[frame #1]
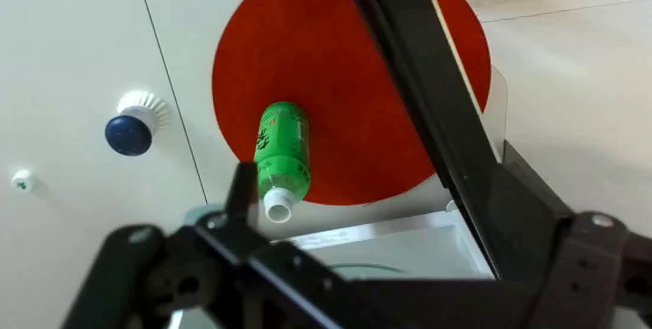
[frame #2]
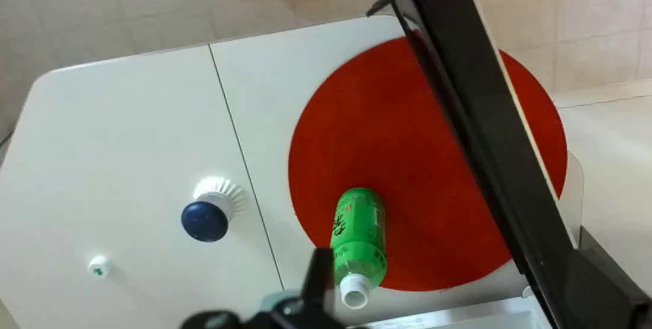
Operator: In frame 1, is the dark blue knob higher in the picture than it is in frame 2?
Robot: yes
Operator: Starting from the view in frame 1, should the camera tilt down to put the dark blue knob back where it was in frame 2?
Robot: no
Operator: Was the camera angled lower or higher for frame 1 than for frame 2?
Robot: lower
